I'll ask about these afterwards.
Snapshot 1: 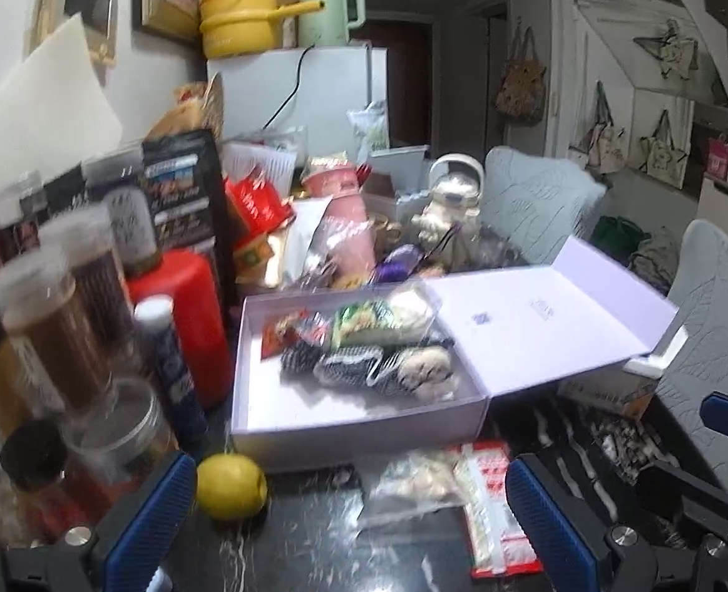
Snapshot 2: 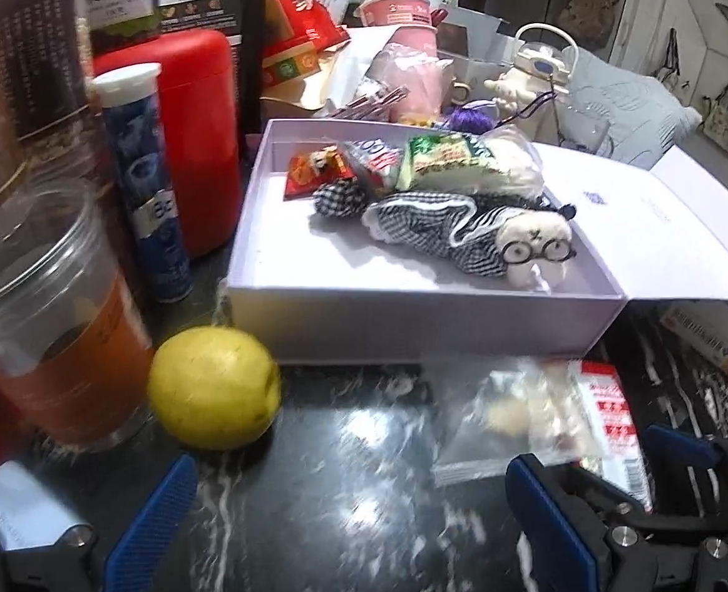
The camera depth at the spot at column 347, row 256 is 27 centimeters.
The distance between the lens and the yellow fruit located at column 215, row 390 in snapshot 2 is 14 centimeters.
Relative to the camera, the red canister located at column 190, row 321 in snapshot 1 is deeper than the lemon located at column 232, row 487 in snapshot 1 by 8 centimeters.
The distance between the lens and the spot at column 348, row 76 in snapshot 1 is 98 centimeters.
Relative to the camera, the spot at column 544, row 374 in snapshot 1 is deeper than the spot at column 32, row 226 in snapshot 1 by 11 centimeters.
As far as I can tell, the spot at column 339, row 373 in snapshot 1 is 39 centimeters from the camera.
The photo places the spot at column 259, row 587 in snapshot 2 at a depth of 12 centimeters.
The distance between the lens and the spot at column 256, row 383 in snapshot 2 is 15 centimeters.
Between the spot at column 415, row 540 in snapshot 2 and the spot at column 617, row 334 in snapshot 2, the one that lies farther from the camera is the spot at column 617, row 334 in snapshot 2.
